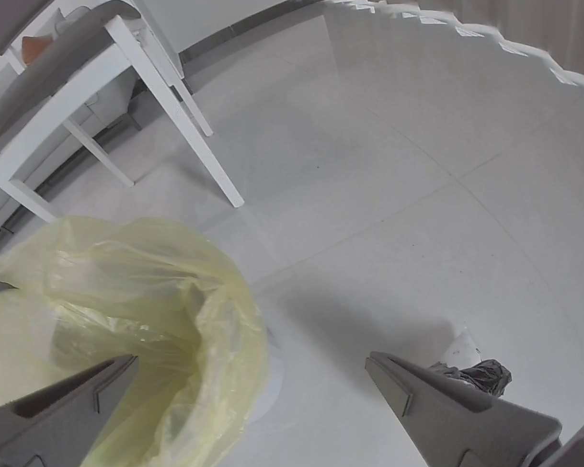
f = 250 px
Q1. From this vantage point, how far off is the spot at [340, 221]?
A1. approximately 45.5 cm

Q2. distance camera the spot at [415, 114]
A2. approximately 55.2 cm

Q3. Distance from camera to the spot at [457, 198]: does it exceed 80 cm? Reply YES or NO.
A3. NO

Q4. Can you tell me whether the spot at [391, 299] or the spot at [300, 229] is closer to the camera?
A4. the spot at [391, 299]

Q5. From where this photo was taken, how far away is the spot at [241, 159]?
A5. approximately 63.6 cm

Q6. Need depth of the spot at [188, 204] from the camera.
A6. approximately 60.7 cm

